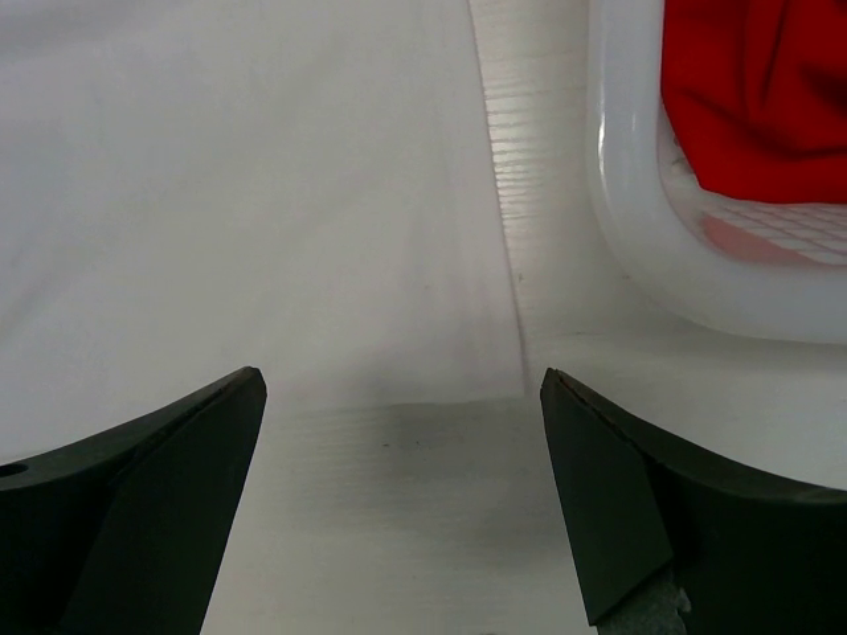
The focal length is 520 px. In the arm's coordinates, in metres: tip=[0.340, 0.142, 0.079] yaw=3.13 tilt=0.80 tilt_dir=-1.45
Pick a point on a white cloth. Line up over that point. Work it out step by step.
White cloth: pixel (245, 181)
Going straight down, the gripper lands at: (430, 350)
Offset right in the image ~ -0.078 m
Offset up in the image ~ 0.069 m
Image right, in the arm's axes = (cos(yaw), sin(yaw)) = (cos(3.13), sin(3.13)) = (-1.000, 0.012)
Image up, in the arm's axes = (-sin(yaw), cos(yaw)) = (-0.012, -1.000)
Move = offset right * image right + offset up * image up = -0.078 * (-1.000, 0.012) + 0.069 * (-0.012, -1.000) = (0.077, -0.070) m
Target = tip + move = (0.340, 0.142) + (0.077, -0.070) = (0.417, 0.072) m
Length of the move = sqrt(0.077**2 + (-0.070)**2) = 0.104 m
Lined up to begin with (within 0.02 m)? 0.104 >= 0.02, so no
